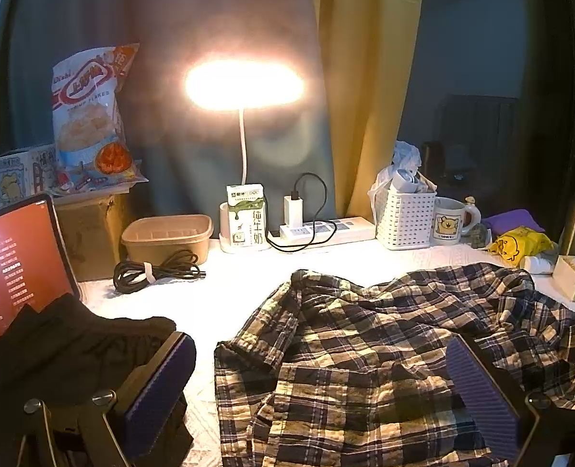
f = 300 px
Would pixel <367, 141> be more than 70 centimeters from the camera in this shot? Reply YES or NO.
NO
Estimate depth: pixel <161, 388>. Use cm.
about 7.8 centimeters
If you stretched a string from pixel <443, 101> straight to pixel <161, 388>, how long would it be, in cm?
about 88.8 centimeters
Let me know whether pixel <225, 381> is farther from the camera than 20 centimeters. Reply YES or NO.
YES
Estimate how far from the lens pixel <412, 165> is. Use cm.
about 56.9 centimeters
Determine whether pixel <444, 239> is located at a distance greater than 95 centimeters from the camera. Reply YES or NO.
NO
